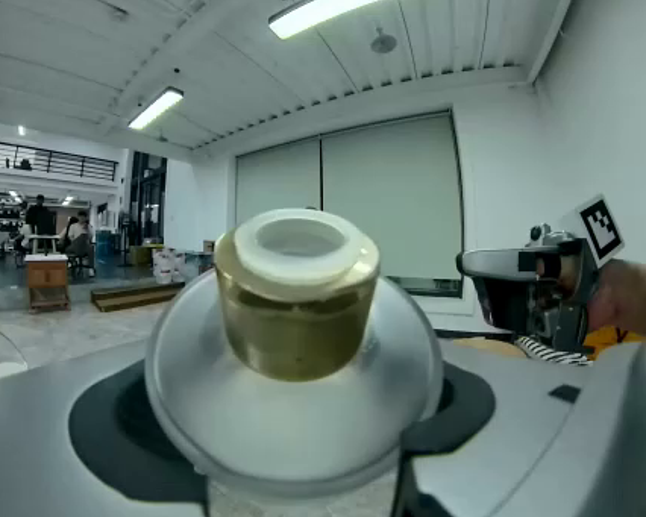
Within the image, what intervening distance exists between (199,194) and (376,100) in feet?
12.03

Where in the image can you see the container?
[296, 316]

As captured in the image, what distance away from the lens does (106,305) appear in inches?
96.70

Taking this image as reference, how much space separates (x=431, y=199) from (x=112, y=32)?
3709 mm

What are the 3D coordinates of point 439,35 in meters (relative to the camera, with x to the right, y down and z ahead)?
(1.144, -1.905, 1.396)

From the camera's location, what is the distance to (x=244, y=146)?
3368 millimetres

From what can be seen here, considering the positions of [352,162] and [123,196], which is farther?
[123,196]

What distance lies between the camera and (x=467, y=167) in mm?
2237

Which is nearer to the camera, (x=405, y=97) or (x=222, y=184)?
(x=405, y=97)

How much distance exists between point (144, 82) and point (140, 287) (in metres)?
3.20

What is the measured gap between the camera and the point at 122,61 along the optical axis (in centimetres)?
120.7

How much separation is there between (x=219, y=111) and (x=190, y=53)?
1.22 meters

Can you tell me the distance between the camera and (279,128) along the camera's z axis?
3.02 metres

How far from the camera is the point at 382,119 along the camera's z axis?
257.7 centimetres

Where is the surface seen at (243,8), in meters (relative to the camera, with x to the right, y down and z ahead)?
(-0.532, -1.868, 1.032)

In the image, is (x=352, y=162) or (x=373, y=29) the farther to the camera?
(x=352, y=162)

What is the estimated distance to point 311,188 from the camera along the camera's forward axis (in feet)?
10.60

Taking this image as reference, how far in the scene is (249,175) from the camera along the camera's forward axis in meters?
3.70
